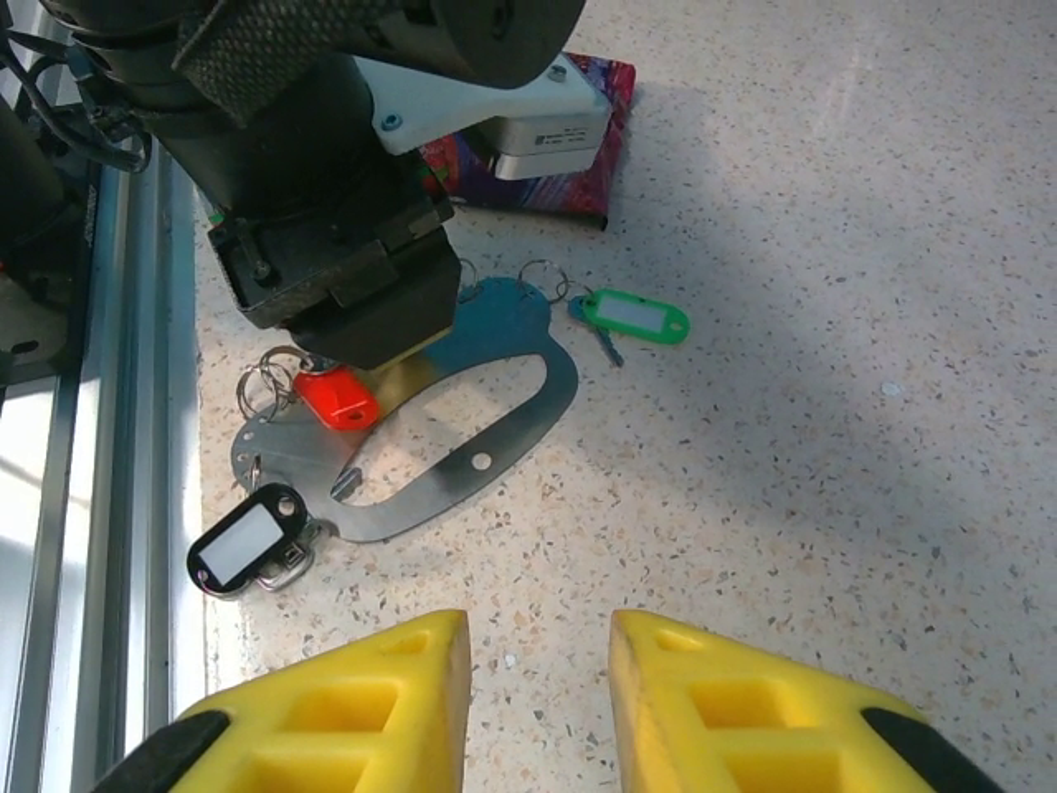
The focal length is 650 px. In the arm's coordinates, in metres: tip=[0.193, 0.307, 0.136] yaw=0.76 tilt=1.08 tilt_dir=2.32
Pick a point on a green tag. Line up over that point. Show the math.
Green tag: pixel (635, 314)
Spot straight below the gripper: (531, 758)
Error right in the picture ≈ 0.047 m
Error up in the picture ≈ 0.176 m
Picture right, in the arm's axes = (cos(yaw), sin(yaw)) = (cos(0.76), sin(0.76)) = (0.725, 0.689)
Picture up, in the arm's axes = (-sin(yaw), cos(yaw)) = (-0.689, 0.725)
Move = error right × picture right + error up × picture up = 0.047 × (0.725, 0.689) + 0.176 × (-0.689, 0.725) = (-0.087, 0.160) m
Goal = tip + move = (0.193, 0.307) + (-0.087, 0.160) = (0.106, 0.467) m
Length of the move = √((-0.087)² + 0.160²) = 0.182 m
Lined up to begin with (within 0.02 m)? 0.182 ≥ 0.02, so no
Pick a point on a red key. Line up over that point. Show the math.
Red key: pixel (336, 398)
Spot straight below the gripper: (531, 758)
Error right in the picture ≈ -0.074 m
Error up in the picture ≈ 0.120 m
Picture right, in the arm's axes = (cos(yaw), sin(yaw)) = (cos(0.76), sin(0.76)) = (0.725, 0.689)
Picture up, in the arm's axes = (-sin(yaw), cos(yaw)) = (-0.689, 0.725)
Move = error right × picture right + error up × picture up = -0.074 × (0.725, 0.689) + 0.120 × (-0.689, 0.725) = (-0.136, 0.036) m
Goal = tip + move = (0.193, 0.307) + (-0.136, 0.036) = (0.057, 0.343) m
Length of the move = √((-0.136)² + 0.036²) = 0.141 m
Lined up to begin with (within 0.02 m)? 0.141 ≥ 0.02, so no
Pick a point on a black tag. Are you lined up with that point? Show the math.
Black tag: pixel (246, 542)
Spot straight below the gripper: (531, 758)
Error right in the picture ≈ -0.101 m
Error up in the picture ≈ 0.067 m
Picture right, in the arm's axes = (cos(yaw), sin(yaw)) = (cos(0.76), sin(0.76)) = (0.725, 0.689)
Picture up, in the arm's axes = (-sin(yaw), cos(yaw)) = (-0.689, 0.725)
Move = error right × picture right + error up × picture up = -0.101 × (0.725, 0.689) + 0.067 × (-0.689, 0.725) = (-0.119, -0.021) m
Goal = tip + move = (0.193, 0.307) + (-0.119, -0.021) = (0.074, 0.286) m
Length of the move = √((-0.119)² + (-0.021)²) = 0.121 m
Lined up (within 0.02 m)? 0.121 ≥ 0.02, so no
